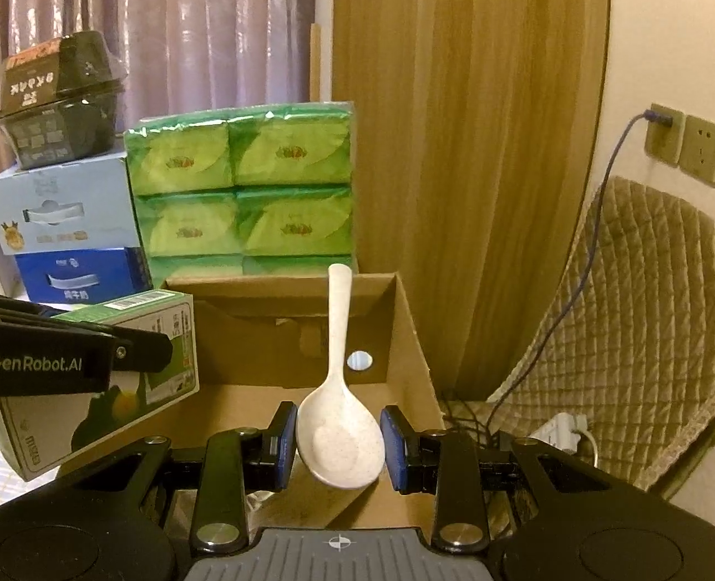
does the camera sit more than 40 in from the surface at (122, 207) no
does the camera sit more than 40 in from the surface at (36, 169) no
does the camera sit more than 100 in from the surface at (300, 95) no
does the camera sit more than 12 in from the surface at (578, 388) yes
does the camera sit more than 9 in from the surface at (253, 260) yes
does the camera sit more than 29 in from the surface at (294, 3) yes
